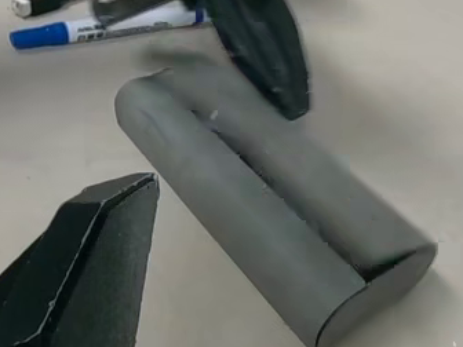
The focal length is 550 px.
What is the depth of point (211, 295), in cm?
20.0
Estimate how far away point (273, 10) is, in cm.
25.4
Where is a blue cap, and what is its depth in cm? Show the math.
Position in the image: (51, 35)
Opposite edges: (10, 40), (67, 32)
Apparent size = sqrt((67 - 10)**2 + (40 - 32)**2) = 58 px
Actual size ~ 3.2 cm
Depth = focal length * actual size / apparent size = 550 * 3.2 / 58 = 30.3 cm
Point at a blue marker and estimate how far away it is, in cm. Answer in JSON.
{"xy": [171, 15], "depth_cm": 36.1}
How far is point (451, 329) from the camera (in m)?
0.205
